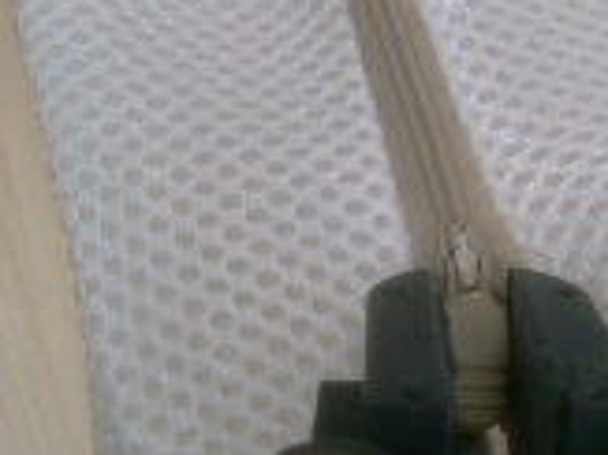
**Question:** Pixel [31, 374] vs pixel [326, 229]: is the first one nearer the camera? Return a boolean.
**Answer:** False

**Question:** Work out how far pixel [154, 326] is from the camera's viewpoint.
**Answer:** Approximately 104 mm.

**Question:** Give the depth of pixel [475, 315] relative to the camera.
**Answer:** Approximately 98 mm.

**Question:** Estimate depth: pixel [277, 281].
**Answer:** Approximately 103 mm.

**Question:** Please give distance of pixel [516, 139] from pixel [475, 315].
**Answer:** Approximately 36 mm.

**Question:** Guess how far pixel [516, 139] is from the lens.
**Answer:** Approximately 122 mm.

